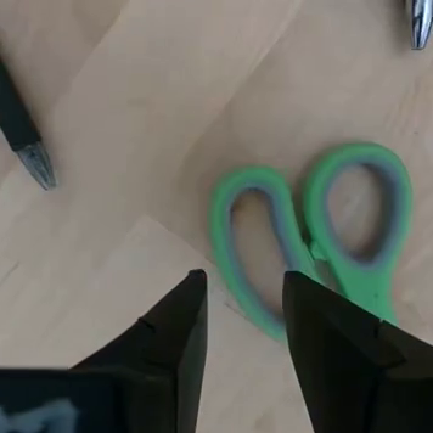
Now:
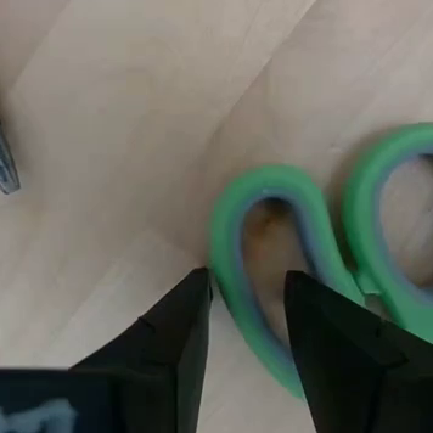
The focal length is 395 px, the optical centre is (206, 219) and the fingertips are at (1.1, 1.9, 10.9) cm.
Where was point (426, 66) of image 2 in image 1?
[346, 101]
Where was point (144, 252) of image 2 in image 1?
[148, 236]
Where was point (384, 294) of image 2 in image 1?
[329, 261]
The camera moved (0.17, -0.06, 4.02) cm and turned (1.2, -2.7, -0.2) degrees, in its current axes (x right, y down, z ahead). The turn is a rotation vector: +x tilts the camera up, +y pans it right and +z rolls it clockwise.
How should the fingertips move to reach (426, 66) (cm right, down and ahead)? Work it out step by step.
Same point in image 1: (346, 101)
Lens distortion: small
Corrected for the turn = (346, 101) rotated by (-1.2, 2.7, 0.2) degrees = (367, 108)
Shift in x = 367 − 426 = -59 px
Pixels from centre = 367 − 206 = 161 px
Depth = (focal length × move right − pixels from centre × move ahead) / shift = (395 × 0.17 − 161 × 4.02) / (-59) = (67.15 − 647.22) / (-59) = -580.07 / (-59) = 9.8 cm
Right of the camera = (x − centre x) × depth / focal length = (426 − 206) × 9.8 / 395 = 5.5 cm
Down from the camera = (y − centre y) × depth / focal length = (66 − 219) × 9.8 / 395 = -3.8 cm
From the fingertips = (right, down, depth) − fingertips = (5.5, -3.8, 9.8) − (1.1, 1.9, 10.9) = (4.4, -5.7, -1.1) cm
Between the fingers? no
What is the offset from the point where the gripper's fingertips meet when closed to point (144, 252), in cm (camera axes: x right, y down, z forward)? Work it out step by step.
Same point in image 1: (148, 236)
Lens distortion: small
Corrected for the turn = (148, 236) rotated by (-1.2, 2.7, 0.2) degrees = (167, 244)
Shift in x = 167 − 144 = 23 px
Pixels from centre = 167 − 206 = -39 px
Depth = (focal length × move right − pixels from centre × move ahead) / shift = (395 × 0.17 − (-39) × 4.02) / 23 = (67.15 − (-156.78)) / 23 = 223.93 / 23 = 9.7 cm
Right of the camera = (x − centre x) × depth / focal length = (144 − 206) × 9.7 / 395 = -1.5 cm
Down from the camera = (y − centre y) × depth / focal length = (252 − 219) × 9.7 / 395 = 0.8 cm
From the fingertips = (right, down, depth) − fingertips = (-1.5, 0.8, 9.7) − (1.1, 1.9, 10.9) = (-2.6, -1.1, -1.2) cm
Between the fingers? maybe
